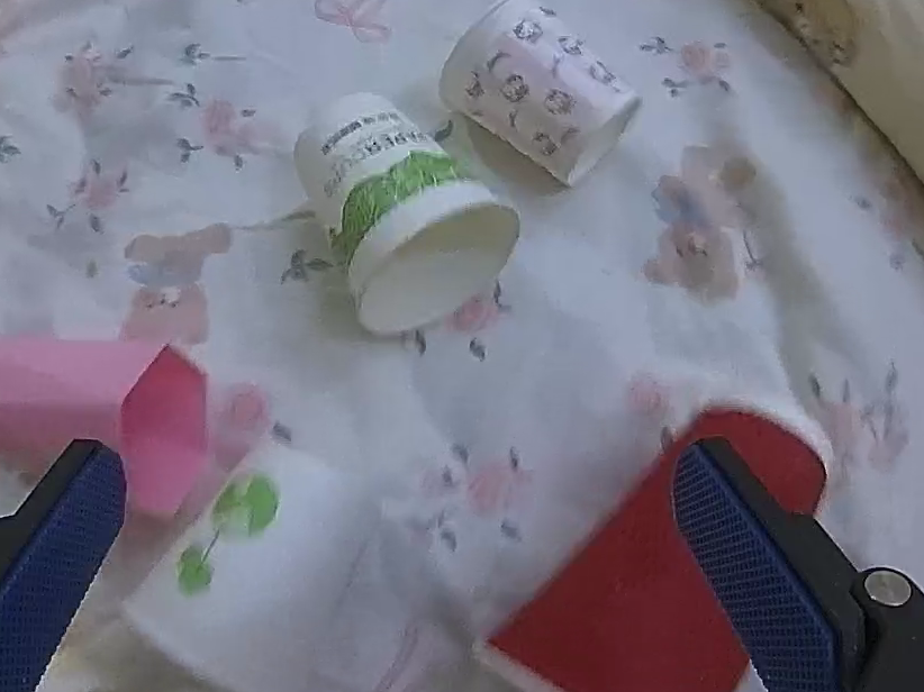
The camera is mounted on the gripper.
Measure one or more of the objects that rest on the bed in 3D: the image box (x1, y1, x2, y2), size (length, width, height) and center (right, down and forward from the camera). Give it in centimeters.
- white paper cup: [296, 93, 519, 334], [8.3, 6.6, 6.0], [-2.6, -5.6, 26.9] cm

